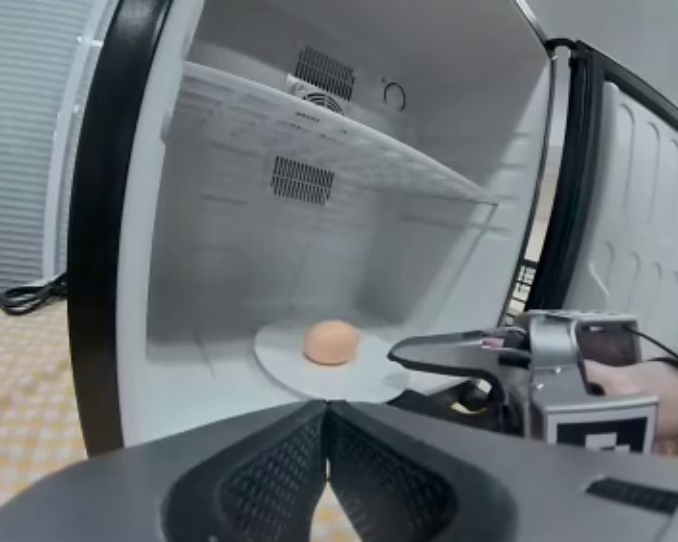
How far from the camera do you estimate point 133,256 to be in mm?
106

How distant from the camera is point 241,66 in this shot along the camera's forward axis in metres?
0.27

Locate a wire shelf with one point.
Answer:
(333, 147)

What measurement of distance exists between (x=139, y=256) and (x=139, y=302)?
0.02m

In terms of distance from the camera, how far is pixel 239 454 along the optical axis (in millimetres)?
69

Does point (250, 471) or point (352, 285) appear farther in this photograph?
point (352, 285)

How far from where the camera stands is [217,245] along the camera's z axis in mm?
314

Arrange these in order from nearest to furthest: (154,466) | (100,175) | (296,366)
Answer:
(154,466)
(100,175)
(296,366)

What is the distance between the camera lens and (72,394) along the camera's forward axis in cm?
18.9

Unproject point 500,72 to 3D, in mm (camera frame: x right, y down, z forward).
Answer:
(213, -255, 307)

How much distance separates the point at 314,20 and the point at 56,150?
2.310 ft

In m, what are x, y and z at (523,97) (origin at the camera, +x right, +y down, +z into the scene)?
(0.231, -0.212, 0.296)

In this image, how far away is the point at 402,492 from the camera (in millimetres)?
71

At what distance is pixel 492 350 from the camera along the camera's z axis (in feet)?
0.64

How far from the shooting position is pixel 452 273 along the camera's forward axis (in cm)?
37.8

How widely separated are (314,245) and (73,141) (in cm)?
69.9

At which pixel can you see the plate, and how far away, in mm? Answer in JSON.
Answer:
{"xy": [285, 348], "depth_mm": 265}

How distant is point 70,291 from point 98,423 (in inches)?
2.76

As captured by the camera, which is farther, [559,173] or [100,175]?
[559,173]
